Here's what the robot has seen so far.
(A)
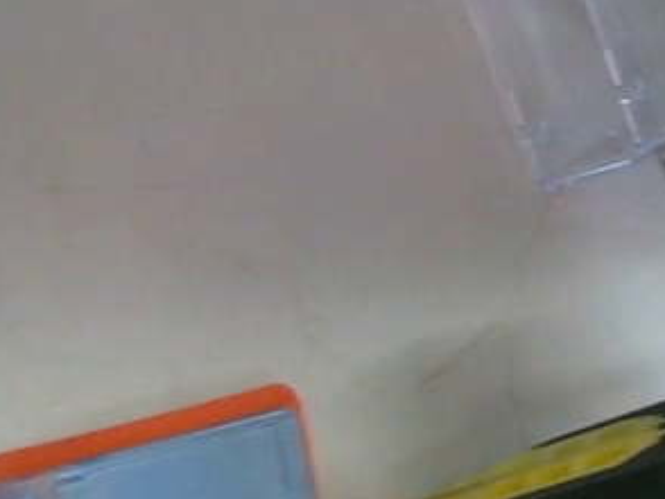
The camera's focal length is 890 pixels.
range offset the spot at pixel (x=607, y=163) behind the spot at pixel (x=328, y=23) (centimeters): 4.7
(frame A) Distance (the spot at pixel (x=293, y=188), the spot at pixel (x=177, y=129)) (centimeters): 3.3
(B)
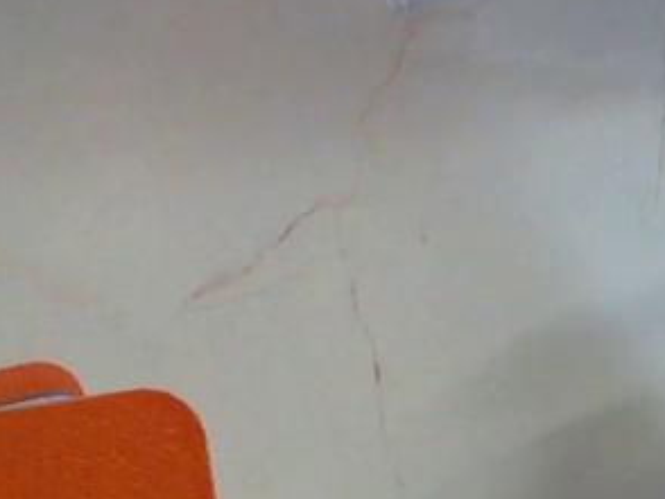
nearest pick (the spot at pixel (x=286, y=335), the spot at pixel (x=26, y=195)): spot at pixel (x=26, y=195)
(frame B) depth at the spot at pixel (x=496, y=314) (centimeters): 20.4
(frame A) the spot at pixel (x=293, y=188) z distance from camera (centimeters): 21.5
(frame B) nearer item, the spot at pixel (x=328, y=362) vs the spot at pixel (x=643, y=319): spot at pixel (x=328, y=362)
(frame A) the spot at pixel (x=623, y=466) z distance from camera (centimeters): 17.3
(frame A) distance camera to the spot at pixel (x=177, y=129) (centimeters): 19.6
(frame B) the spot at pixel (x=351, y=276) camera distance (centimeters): 17.6
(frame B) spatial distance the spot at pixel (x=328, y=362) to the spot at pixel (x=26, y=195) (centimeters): 6.5
